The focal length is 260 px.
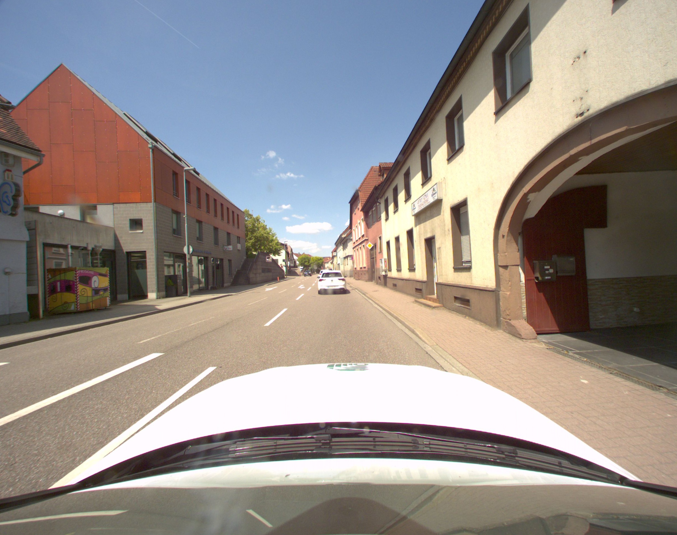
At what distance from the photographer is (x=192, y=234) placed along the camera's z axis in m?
20.8

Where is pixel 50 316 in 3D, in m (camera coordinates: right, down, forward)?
(-11.44, 1.94, 10.50)

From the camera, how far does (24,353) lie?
19.5 feet

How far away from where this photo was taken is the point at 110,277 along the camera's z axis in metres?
12.5

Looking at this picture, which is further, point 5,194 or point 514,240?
point 5,194

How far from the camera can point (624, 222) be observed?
17.2ft

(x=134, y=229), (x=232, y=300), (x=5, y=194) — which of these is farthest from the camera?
(x=134, y=229)

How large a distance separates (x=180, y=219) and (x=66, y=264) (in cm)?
710

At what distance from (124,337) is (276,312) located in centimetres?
416

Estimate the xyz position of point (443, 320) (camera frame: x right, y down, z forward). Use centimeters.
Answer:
(265, 131, 635)

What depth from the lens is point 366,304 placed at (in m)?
10.7

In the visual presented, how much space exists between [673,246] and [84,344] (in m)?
13.5

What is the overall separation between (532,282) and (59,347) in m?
10.7

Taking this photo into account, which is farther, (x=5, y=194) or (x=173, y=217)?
(x=173, y=217)

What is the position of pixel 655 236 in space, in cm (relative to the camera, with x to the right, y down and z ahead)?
(669, -65, 522)

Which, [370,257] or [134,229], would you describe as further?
[370,257]

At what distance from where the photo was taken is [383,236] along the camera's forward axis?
16.5m

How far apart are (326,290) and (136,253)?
12.2 m

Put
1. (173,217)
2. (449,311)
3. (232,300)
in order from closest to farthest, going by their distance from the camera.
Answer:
1. (449,311)
2. (232,300)
3. (173,217)

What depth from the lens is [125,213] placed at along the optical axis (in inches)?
638

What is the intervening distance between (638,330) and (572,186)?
10.1 ft

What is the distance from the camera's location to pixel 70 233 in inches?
525

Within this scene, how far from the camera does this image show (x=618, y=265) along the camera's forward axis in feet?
17.2
